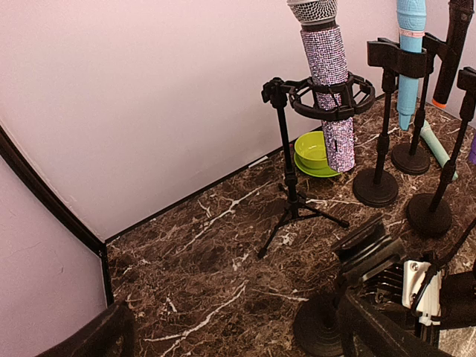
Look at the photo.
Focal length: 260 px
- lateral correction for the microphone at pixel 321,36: right
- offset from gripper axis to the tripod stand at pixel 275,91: 2.0 inches to the right, then 2.5 inches up
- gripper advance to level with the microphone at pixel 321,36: 7.1 inches
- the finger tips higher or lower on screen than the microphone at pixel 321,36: lower
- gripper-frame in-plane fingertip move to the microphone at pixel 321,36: 3.2 inches to the right, then 5.0 inches up
